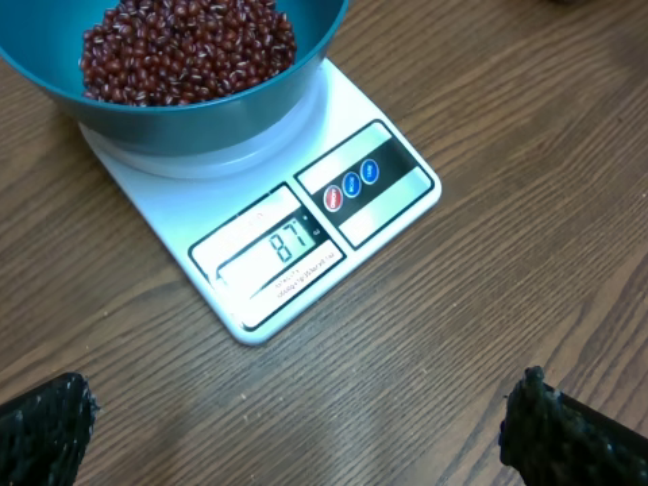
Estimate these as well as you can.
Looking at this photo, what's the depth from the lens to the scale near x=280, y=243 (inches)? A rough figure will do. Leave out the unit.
9

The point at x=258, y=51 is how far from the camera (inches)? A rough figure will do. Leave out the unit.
9

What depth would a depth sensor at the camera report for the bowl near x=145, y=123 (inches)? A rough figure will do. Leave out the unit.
7

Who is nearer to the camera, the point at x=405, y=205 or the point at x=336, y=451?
point at x=336, y=451

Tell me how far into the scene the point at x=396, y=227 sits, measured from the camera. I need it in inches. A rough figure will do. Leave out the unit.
10

